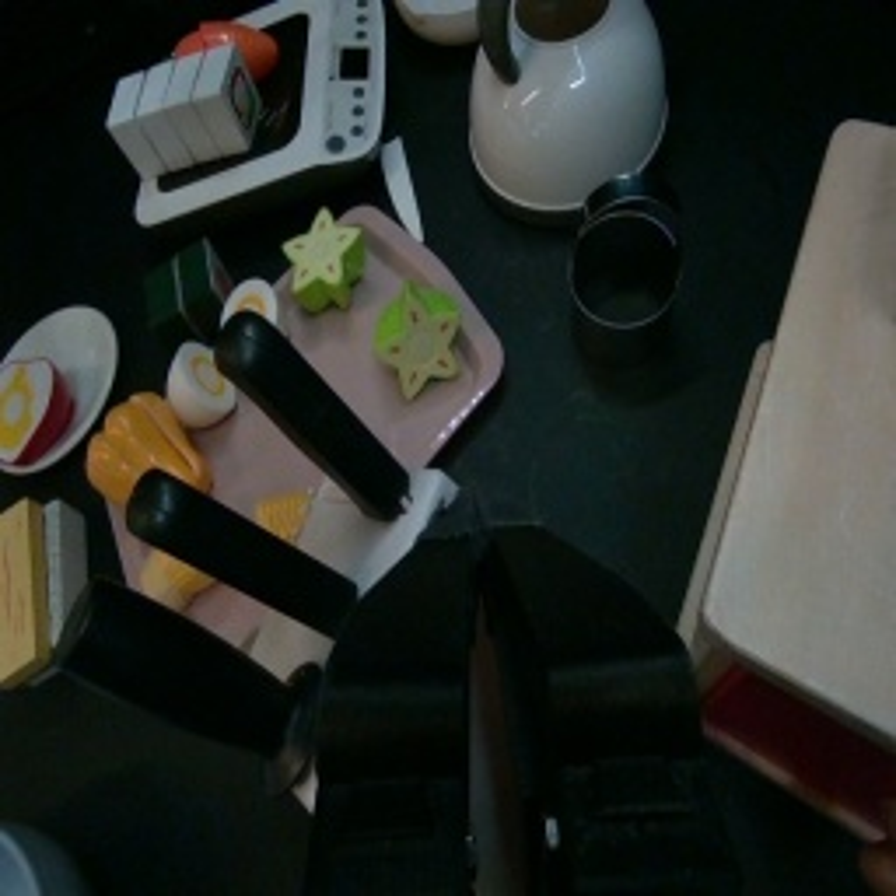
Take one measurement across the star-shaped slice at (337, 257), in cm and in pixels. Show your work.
Actual span ≈ 4.5 cm
Endpoints: (294, 265), (366, 253)
Span in the image = √((366 - 294)² + (265 - 253)²) = 73 px
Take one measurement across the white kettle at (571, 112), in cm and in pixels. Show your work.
Actual span ≈ 11.0 cm
Endpoints: (470, 112), (663, 112)
Span in the image = 663 - 470 = 193 px
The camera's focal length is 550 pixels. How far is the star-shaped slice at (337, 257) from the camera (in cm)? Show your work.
Distance from the camera = focal length · actual span / span in the image = 550 · 4.5 / 73 = 33.9 cm
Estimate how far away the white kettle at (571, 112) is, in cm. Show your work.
Distance from the camera = focal length · actual span / span in the image = 550 · 11.0 / 193 = 31.3 cm
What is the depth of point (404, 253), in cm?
34.5
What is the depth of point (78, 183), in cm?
49.0
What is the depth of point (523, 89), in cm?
29.4
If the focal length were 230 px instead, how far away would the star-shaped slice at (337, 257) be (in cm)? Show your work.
Distance from the camera = focal length · actual span / span in the image = 230 · 4.5 / 73 = 14.2 cm
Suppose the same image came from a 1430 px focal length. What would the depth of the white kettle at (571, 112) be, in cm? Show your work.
Distance from the camera = focal length · actual span / span in the image = 1430 · 11.0 / 193 = 81.5 cm
